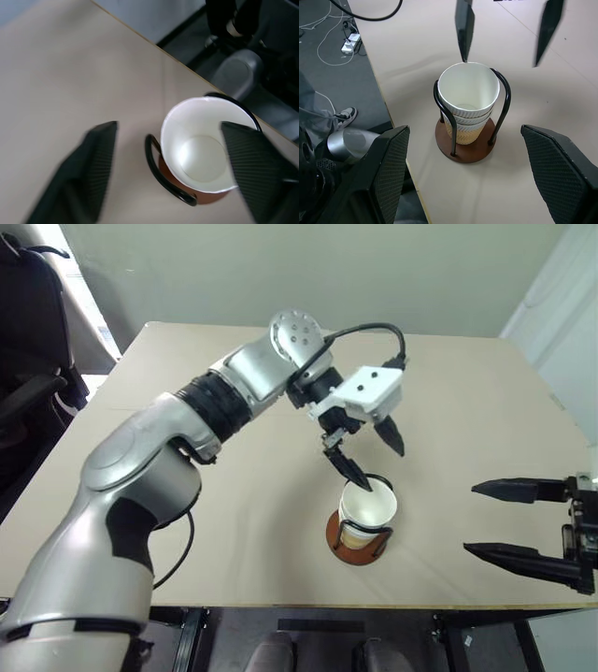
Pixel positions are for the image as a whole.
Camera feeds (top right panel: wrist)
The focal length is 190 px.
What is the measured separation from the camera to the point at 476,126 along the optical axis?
235 millimetres

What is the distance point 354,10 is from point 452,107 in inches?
20.49

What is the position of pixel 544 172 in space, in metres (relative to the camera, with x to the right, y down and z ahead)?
(0.043, 0.026, 0.081)

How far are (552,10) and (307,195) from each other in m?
0.378

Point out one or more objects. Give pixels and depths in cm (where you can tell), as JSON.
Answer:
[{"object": "wire cup holder", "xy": [463, 151]}, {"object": "power strip", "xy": [348, 42], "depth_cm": 155.3}, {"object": "paper cups", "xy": [466, 91], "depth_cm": 26.2}]

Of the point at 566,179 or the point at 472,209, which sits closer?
the point at 566,179

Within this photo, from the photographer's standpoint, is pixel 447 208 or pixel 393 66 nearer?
pixel 447 208

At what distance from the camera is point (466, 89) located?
0.259 meters

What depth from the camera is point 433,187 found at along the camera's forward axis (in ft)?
0.925

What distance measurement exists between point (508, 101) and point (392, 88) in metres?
0.248

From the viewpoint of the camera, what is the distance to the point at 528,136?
0.325 feet

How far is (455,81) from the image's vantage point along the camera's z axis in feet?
0.807

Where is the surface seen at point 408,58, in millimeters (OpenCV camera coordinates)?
(-86, -123, 419)

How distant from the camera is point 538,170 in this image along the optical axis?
0.284ft

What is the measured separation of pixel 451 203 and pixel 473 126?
12.4cm

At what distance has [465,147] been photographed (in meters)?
0.303

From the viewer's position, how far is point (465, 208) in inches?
10.52
